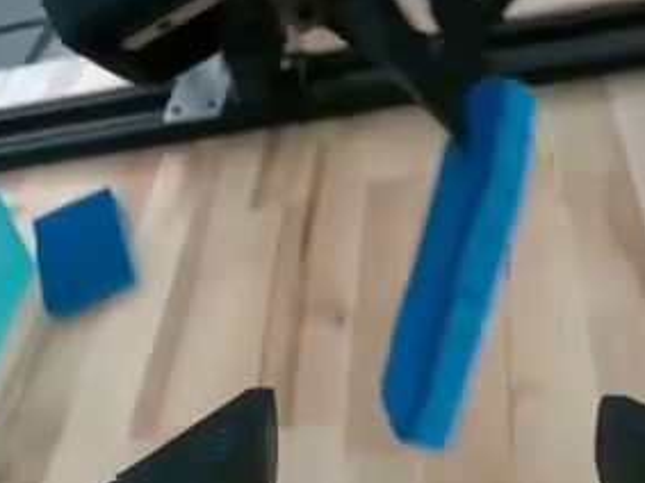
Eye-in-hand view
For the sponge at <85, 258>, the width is seven centimetres.
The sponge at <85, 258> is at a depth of fifty-two centimetres.
